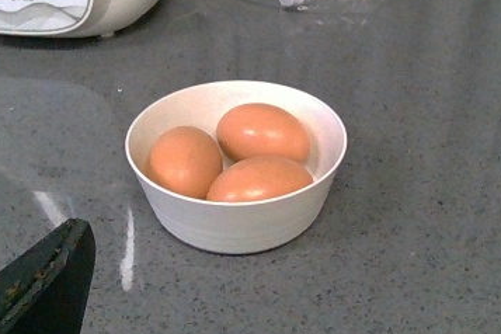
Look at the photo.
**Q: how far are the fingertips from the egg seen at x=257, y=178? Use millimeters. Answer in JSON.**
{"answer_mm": 176}

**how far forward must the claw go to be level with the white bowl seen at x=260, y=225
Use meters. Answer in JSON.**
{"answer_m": 0.128}

